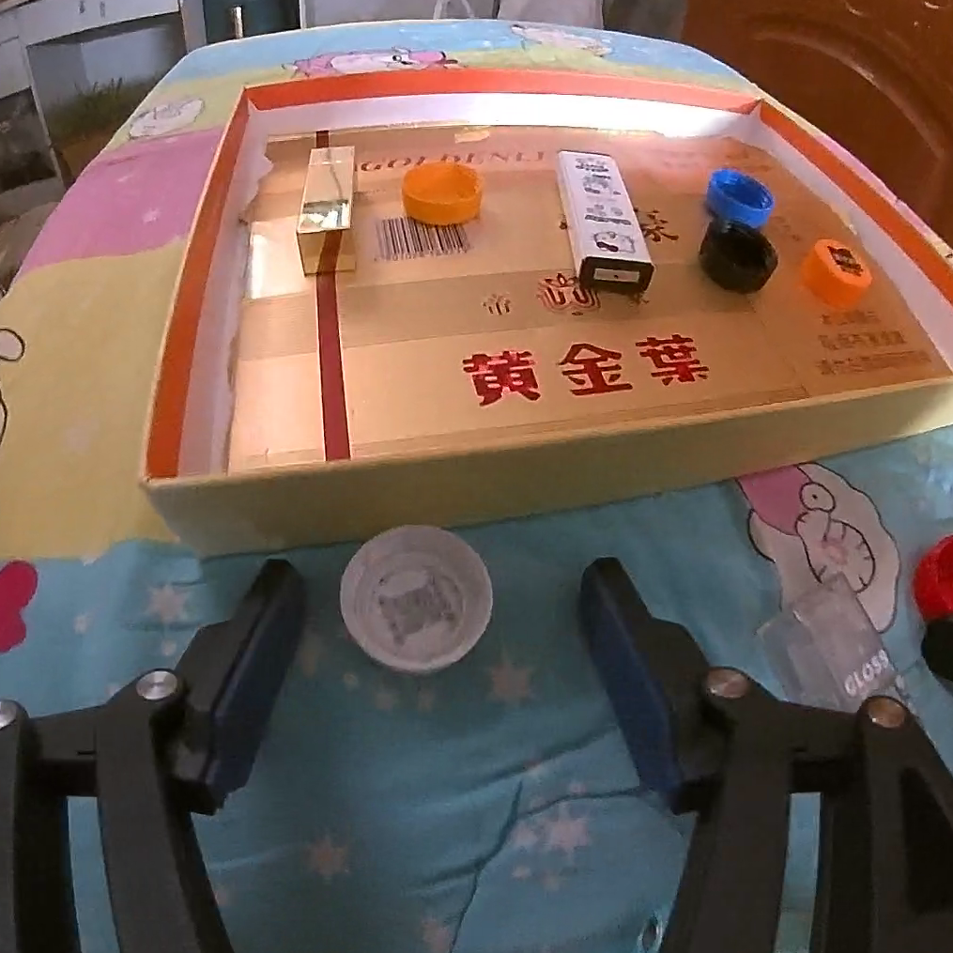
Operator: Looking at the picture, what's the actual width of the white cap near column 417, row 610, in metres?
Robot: Approximately 0.030m.
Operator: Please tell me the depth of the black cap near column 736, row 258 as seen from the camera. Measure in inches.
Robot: About 7.3in.
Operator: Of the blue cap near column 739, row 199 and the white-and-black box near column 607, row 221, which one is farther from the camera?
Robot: The blue cap, by depth.
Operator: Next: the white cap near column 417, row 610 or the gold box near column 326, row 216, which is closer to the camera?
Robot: The white cap is closer to the camera.
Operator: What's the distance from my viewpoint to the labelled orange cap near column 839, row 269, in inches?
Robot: Looks like 7.3in.
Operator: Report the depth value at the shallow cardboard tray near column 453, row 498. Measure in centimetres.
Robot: The depth is 11.9cm.
